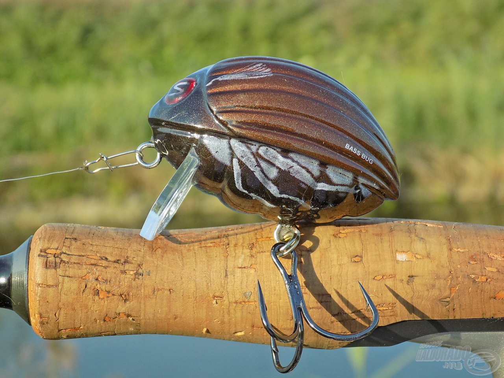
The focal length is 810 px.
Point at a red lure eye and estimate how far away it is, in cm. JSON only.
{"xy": [180, 90], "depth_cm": 17.4}
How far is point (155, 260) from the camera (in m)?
0.184
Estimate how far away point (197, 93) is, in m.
0.171
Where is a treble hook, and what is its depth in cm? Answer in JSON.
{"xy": [301, 314], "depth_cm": 17.4}
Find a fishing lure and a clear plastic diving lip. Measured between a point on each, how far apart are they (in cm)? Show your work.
Fishing lure: pixel (274, 160), depth: about 16.9 cm
Clear plastic diving lip: pixel (170, 197), depth: about 17.3 cm
Gap in the image plane: about 2.3 cm
Depth gap = 17.3 - 16.9 = 0.4 cm
Straight-line distance = sqrt(gap in the image plane^2 + depth gap^2) = sqrt(2.3^2 + 0.4^2) = 2.3 cm
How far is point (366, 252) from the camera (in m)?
0.187
